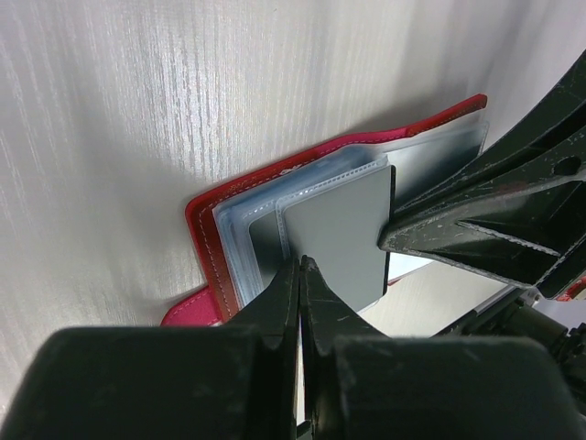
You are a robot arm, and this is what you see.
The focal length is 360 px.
closest to cam between the flat maroon card holder at (x=203, y=240) and the thin grey credit card at (x=339, y=238)?
the flat maroon card holder
Guess how far the spot at (x=244, y=217) is from the lens.
roughly 129 millimetres
The spot at (x=89, y=316) is how far from the camera?
roughly 121 millimetres
depth of the spot at (x=302, y=258)
roughly 142 millimetres
Tell me the distance from the viewpoint to the spot at (x=520, y=132).
roughly 159 millimetres
